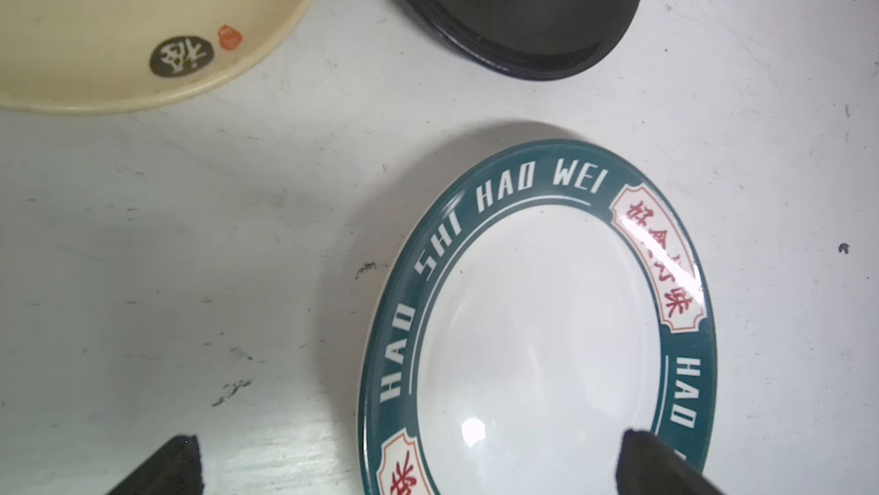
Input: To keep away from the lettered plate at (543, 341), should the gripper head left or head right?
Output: Left.
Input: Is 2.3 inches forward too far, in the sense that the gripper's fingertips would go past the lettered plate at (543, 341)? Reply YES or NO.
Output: NO.
